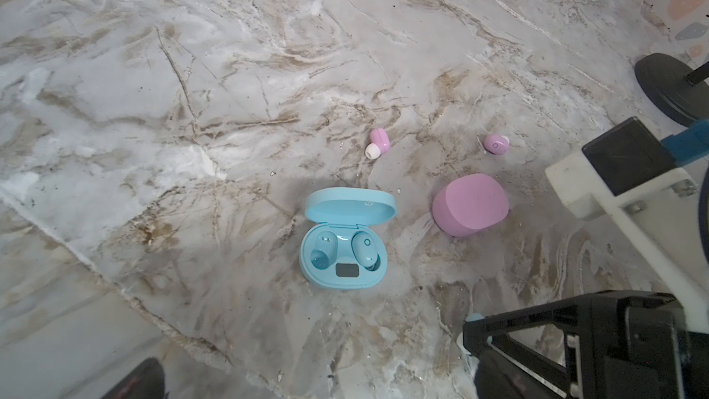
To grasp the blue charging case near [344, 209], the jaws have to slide right.
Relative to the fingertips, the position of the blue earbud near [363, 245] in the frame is higher.
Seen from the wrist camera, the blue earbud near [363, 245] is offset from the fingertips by 3.2 centimetres to the right.
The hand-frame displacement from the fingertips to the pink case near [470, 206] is 11.7 centimetres to the right, 2.5 centimetres down and 14.7 centimetres forward.
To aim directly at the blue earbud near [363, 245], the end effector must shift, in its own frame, down.
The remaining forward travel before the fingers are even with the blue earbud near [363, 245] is 10.9 centimetres.
